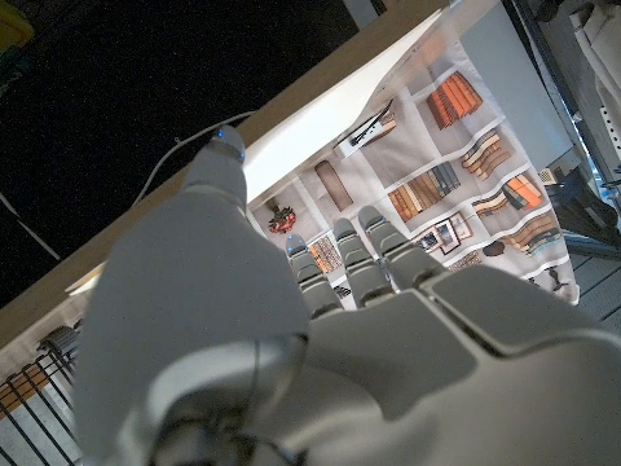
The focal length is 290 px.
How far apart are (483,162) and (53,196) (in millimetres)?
1350

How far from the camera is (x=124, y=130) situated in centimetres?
87.5

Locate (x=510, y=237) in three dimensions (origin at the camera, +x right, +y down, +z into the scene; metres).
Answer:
(0.655, 0.015, 0.999)

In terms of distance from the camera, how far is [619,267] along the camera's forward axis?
1.889m

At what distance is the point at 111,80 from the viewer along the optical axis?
86.3 cm

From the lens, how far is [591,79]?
146.4 centimetres

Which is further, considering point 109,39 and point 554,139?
point 554,139

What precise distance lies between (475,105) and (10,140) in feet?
4.691

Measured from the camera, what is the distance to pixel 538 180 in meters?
0.951

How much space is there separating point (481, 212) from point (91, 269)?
1072 mm

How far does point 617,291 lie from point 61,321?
2.512 metres

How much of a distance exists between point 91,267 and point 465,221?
40.78 inches

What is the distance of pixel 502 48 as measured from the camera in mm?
1652

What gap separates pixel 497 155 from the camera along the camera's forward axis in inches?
37.13

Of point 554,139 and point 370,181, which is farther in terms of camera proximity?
point 554,139

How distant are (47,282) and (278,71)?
87.5cm

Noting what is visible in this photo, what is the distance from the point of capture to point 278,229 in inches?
37.05

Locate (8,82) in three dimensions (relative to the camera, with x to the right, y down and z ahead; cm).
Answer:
(-92.7, -42.4, 83.0)

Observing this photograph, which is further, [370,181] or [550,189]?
[550,189]

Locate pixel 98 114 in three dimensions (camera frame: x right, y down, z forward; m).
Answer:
(-0.661, -0.339, 0.862)

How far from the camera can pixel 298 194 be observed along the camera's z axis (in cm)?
94.0
